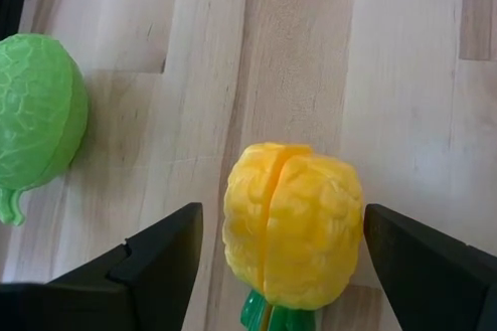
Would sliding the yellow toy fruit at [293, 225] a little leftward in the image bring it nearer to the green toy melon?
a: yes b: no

a

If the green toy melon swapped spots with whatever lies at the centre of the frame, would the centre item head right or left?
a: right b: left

b

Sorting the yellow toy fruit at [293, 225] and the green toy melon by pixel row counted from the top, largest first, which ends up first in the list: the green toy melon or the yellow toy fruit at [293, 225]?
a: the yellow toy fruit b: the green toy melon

a

